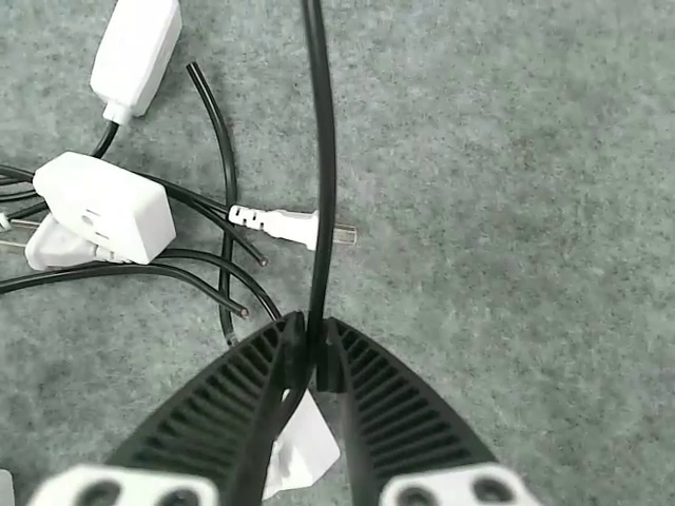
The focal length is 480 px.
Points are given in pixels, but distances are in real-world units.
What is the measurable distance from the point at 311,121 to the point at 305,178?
28mm

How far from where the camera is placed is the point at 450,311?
0.705 feet

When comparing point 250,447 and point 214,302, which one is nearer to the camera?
point 250,447

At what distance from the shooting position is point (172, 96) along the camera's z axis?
22.5cm

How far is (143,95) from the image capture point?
0.204 metres

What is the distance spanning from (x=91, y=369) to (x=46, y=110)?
11.6cm

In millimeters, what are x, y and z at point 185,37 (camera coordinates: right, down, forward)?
(-71, -101, 230)

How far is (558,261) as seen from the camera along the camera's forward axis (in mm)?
218

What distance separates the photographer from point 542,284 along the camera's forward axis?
21.7cm

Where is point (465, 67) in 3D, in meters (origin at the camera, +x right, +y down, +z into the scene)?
(0.065, -0.088, 0.234)

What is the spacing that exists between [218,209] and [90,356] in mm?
82

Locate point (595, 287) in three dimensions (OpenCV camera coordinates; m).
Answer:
(0.118, 0.017, 0.217)

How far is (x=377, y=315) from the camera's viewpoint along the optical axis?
21.5 cm

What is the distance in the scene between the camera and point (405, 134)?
22.7cm

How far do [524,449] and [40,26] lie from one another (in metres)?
0.287

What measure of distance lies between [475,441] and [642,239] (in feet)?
0.595

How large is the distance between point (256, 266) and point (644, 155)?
188 mm

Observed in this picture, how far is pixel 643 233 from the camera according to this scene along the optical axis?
0.220 m

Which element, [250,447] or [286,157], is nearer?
[250,447]

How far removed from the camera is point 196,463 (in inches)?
3.16

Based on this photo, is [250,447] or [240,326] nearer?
[250,447]
